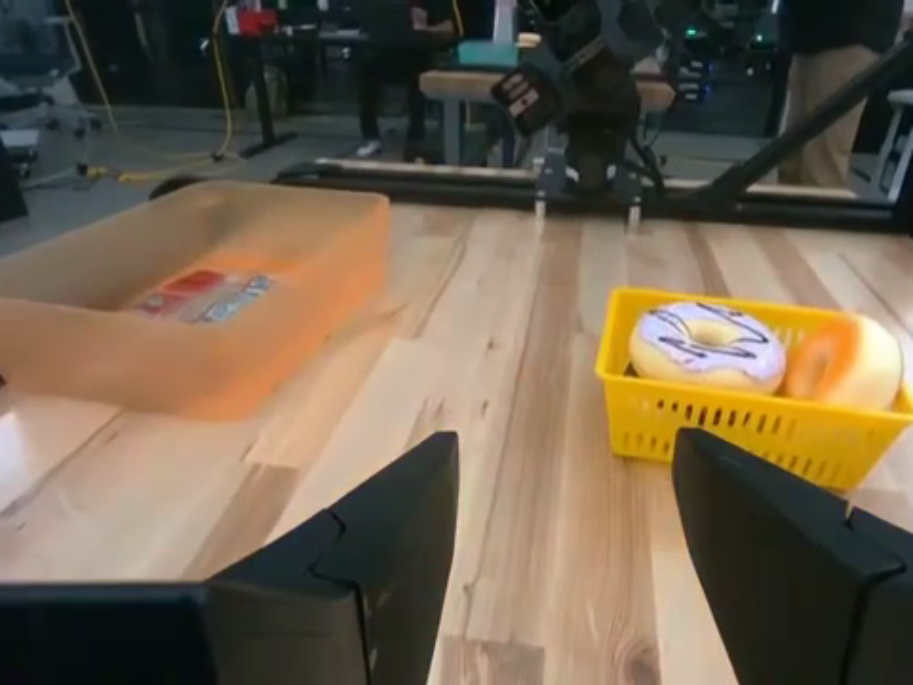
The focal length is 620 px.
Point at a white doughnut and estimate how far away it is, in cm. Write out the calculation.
Pixel: (700, 343)
Endpoints: (633, 335), (784, 355)
Apparent size = sqrt((784 - 633)^2 + (355 - 335)^2) = 152 px
Physical size ≈ 7.9 cm
Depth = focal length * physical size / apparent size = 620 * 7.9 / 152 = 32.2 cm
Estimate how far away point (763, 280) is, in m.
0.565
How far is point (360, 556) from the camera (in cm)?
6.2
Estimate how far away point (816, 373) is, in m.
0.322
